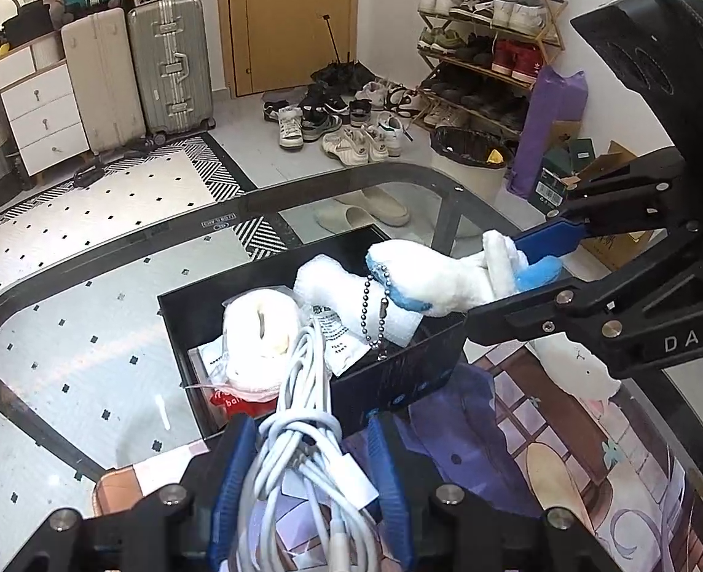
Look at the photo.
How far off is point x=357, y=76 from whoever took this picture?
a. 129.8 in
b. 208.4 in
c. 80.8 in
c
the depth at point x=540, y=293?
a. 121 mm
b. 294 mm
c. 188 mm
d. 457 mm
a
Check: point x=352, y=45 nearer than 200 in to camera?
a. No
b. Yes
b
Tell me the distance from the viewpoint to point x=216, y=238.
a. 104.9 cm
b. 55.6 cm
a
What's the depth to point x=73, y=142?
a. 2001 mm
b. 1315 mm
b
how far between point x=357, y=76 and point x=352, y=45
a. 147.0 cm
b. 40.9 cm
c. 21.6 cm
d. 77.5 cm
b
